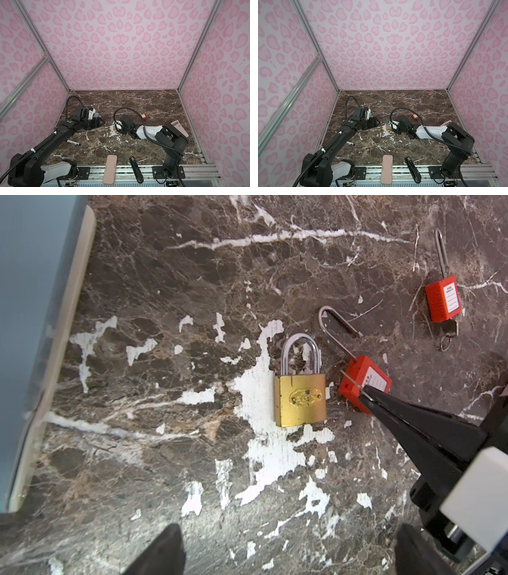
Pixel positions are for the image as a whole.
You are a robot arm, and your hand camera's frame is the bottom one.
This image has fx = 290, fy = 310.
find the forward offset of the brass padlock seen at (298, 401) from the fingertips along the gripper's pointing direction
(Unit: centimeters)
14.1cm
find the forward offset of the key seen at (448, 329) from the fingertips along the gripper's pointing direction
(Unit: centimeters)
29.6cm
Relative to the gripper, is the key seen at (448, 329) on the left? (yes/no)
no
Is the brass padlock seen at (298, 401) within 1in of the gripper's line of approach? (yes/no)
no
